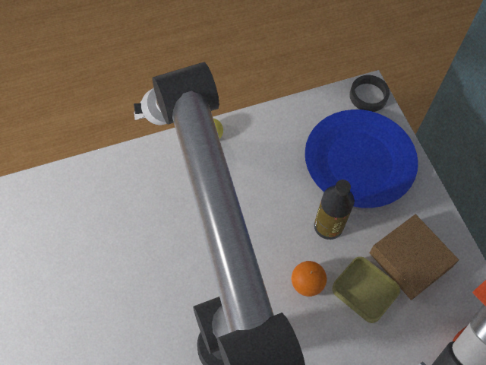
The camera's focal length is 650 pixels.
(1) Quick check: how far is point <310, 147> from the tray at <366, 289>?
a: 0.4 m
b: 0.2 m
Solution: a
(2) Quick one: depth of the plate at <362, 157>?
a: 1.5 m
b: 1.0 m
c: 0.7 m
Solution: a
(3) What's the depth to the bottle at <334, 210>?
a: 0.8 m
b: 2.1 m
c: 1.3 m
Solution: c
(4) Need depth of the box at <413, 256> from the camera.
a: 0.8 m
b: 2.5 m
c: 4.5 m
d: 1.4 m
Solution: d
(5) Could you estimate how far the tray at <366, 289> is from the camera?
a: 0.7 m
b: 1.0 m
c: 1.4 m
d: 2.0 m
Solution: c
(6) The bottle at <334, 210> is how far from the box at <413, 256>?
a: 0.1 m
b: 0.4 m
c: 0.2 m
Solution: c
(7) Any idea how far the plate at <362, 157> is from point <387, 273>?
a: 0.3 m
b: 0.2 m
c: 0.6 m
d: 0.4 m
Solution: a
